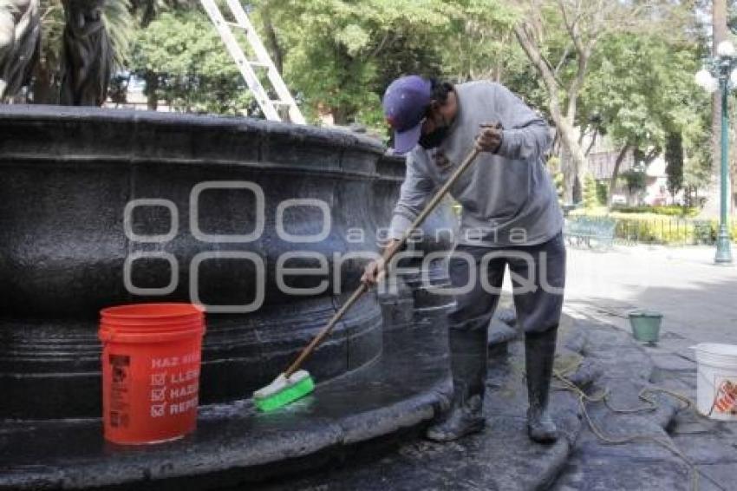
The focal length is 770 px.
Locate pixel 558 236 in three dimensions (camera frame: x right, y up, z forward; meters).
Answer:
(0.78, 0.04, 3.17)

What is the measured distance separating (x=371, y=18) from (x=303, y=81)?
3317 millimetres

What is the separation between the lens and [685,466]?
3.23 meters

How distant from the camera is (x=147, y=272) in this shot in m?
3.17

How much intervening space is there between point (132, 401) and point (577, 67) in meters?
29.0

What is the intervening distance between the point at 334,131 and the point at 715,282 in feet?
33.7

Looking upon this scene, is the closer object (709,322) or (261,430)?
(261,430)

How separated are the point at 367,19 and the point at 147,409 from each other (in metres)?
19.9

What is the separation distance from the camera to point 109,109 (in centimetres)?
300

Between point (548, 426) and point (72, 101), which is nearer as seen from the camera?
point (548, 426)

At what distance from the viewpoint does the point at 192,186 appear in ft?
10.8

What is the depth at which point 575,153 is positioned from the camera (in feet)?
89.0

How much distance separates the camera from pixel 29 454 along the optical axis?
253cm

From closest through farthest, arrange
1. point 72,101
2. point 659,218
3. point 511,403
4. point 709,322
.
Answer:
point 511,403
point 72,101
point 709,322
point 659,218

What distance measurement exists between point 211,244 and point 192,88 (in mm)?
26200

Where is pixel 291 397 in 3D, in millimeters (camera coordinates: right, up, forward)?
(-320, -635, 3211)

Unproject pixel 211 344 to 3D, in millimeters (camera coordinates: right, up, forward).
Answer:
(-662, -417, 3236)

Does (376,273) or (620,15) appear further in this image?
(620,15)

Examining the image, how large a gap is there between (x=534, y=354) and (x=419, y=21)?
19385 mm

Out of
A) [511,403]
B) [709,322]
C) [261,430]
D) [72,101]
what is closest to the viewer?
[261,430]

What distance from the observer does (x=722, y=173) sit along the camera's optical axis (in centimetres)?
1625

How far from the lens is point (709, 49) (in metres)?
30.8

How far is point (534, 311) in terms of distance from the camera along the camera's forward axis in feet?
10.4
